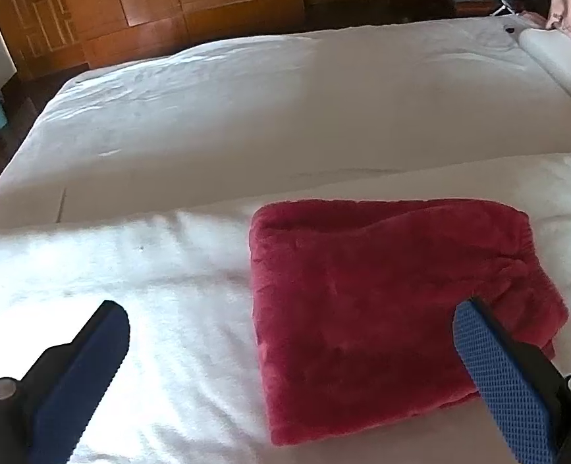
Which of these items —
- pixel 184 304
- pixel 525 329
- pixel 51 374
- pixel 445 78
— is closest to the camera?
pixel 51 374

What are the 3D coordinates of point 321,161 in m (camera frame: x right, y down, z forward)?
(0.080, -0.155, 0.892)

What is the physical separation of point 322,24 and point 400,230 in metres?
2.641

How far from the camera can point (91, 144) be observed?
1.060m

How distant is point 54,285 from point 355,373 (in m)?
0.464

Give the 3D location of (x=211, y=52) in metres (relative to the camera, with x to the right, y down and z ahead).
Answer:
(-0.277, -0.656, 1.395)

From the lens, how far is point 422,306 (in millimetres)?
388

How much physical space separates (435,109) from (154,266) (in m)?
0.802

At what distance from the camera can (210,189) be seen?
86.9 centimetres

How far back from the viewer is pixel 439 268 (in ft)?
1.329

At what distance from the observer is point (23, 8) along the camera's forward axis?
8.306 feet

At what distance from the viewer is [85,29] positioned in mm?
2419

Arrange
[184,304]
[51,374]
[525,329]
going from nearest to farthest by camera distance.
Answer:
[51,374] < [525,329] < [184,304]

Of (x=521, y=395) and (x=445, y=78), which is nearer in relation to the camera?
(x=521, y=395)

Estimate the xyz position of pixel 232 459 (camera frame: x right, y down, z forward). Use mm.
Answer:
(-58, 248, 394)

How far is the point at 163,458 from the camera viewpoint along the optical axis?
401mm

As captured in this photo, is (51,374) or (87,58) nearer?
(51,374)

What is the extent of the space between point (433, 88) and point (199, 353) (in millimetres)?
947

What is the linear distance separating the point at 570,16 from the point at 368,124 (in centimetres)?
85.3

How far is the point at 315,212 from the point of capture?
0.486 meters

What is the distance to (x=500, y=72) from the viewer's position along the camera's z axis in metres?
1.057

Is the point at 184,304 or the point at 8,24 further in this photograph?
the point at 8,24

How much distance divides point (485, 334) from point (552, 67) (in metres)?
1.287
